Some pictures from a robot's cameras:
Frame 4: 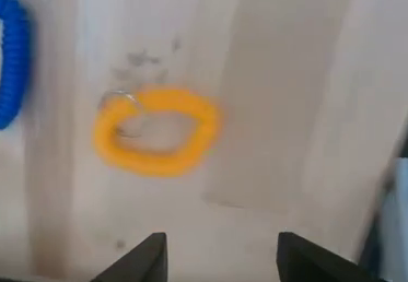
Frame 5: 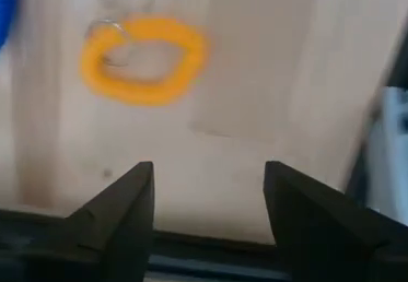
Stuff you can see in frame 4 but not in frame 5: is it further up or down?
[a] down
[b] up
b
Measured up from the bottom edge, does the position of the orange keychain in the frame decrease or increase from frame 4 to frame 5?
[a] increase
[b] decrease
a
